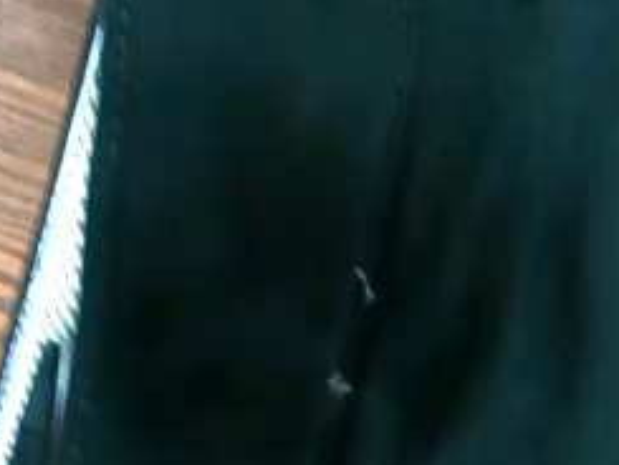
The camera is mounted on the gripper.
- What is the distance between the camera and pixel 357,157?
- 15.0 centimeters
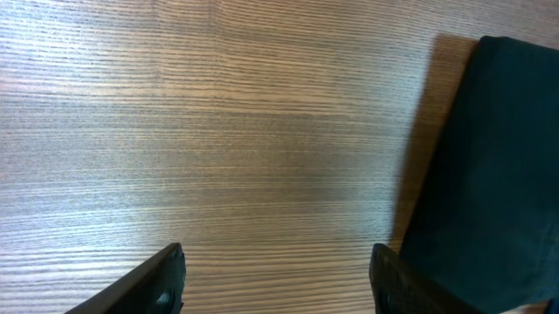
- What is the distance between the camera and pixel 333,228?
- 27.4 centimeters
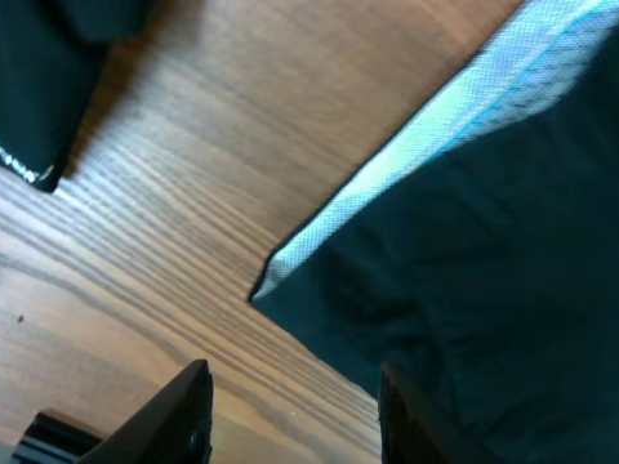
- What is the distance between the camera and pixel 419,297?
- 24.8 centimeters
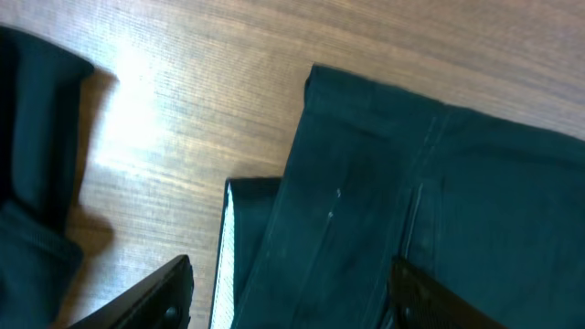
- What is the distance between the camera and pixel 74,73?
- 15.6 centimeters
